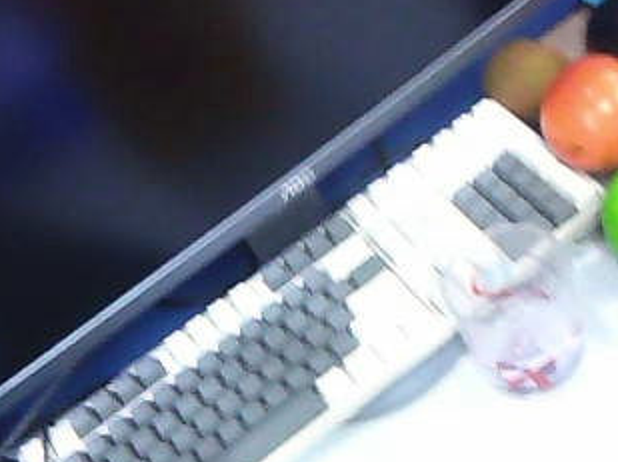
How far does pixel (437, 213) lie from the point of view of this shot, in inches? approximately 25.9in
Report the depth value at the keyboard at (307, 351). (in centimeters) approximately 62.6cm
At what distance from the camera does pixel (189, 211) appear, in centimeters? approximately 51.4cm
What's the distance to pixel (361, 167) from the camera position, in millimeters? approximately 703mm
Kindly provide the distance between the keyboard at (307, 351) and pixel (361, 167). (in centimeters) approximately 15.8cm
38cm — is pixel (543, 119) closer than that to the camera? no
